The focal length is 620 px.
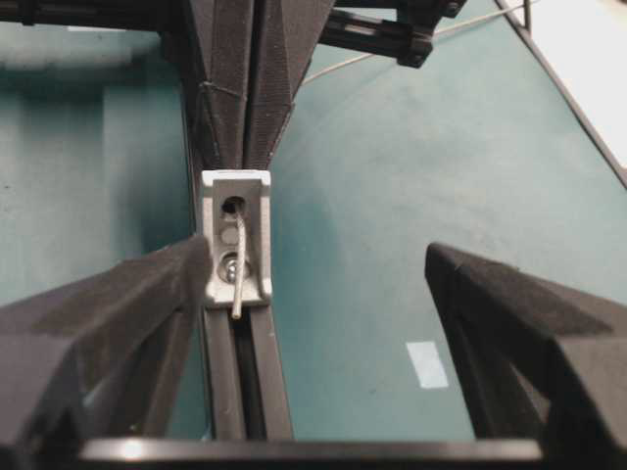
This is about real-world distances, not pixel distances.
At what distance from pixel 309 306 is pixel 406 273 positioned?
43 mm

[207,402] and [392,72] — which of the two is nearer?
[207,402]

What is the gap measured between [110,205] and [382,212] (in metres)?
0.109

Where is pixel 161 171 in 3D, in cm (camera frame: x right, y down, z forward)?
(-5.7, -2.4, 25.3)

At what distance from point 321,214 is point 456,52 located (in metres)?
0.160

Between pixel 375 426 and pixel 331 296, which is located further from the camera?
pixel 331 296

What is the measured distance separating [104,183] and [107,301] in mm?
145

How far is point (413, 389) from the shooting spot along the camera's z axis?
208mm

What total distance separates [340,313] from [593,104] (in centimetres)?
22.1

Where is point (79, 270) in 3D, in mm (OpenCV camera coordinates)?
(-77, 14, 216)

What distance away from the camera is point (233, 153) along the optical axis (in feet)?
0.576

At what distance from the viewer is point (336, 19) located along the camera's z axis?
8.94 inches

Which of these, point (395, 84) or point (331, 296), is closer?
point (331, 296)

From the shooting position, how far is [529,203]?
0.921 ft

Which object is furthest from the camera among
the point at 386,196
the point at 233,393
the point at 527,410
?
the point at 386,196

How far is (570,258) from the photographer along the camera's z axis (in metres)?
0.262

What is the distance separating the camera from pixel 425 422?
0.201m

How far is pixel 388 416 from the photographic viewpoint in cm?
20.0

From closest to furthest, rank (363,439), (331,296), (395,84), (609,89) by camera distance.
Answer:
(363,439), (331,296), (395,84), (609,89)

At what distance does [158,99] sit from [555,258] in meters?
0.187

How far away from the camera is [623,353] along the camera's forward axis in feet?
0.296

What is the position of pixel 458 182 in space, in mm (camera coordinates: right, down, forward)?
(70, -22, 282)

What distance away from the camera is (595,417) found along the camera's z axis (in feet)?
0.279
